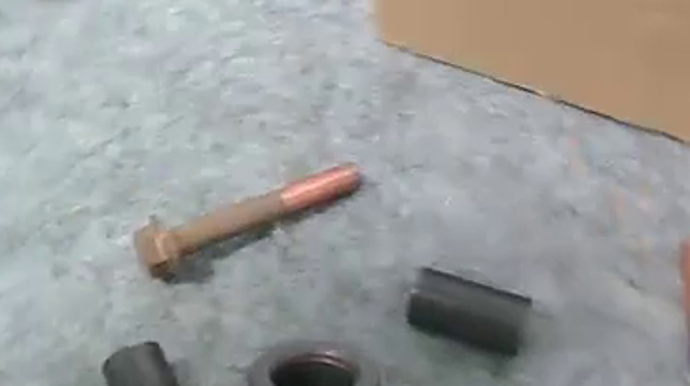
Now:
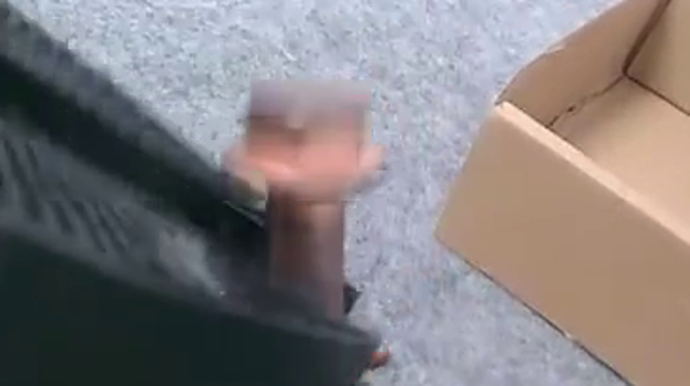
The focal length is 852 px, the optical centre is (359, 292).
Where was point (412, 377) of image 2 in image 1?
[394, 192]
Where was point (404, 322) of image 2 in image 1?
[373, 138]
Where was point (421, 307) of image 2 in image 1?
[386, 117]
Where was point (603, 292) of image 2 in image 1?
[564, 36]
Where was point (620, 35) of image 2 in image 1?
out of view
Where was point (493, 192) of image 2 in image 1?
out of view
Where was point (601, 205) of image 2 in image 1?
out of view
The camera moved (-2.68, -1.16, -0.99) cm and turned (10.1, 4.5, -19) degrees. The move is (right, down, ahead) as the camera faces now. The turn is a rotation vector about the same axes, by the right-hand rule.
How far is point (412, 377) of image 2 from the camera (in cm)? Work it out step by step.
In image 1: (394, 192)
Lens distortion: small
Without the rotation = (394, 192) rotated by (-10.1, -4.5, 19) degrees = (334, 346)
Parallax in x = 334 − 412 = -78 px
Pixels from centre = 334 − 359 = -25 px
Depth = (focal length × move right − pixels from centre × move ahead) ÷ parallax = (852 × (-2.68) − (-25) × (-0.99)) ÷ (-78) = (-2283.36 − 24.75) ÷ (-78) = -2308.11 ÷ (-78) = 29.6 cm
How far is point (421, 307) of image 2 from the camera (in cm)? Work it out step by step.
In image 1: (386, 117)
Lens distortion: small
Without the rotation = (386, 117) rotated by (-10.1, -4.5, 19) degrees = (350, 274)
Parallax in x = 350 − 421 = -71 px
Pixels from centre = 350 − 359 = -9 px
Depth = (focal length × move right − pixels from centre × move ahead) ÷ parallax = (852 × (-2.68) − (-9) × (-0.99)) ÷ (-71) = (-2283.36 − 8.91) ÷ (-71) = -2292.27 ÷ (-71) = 32.3 cm
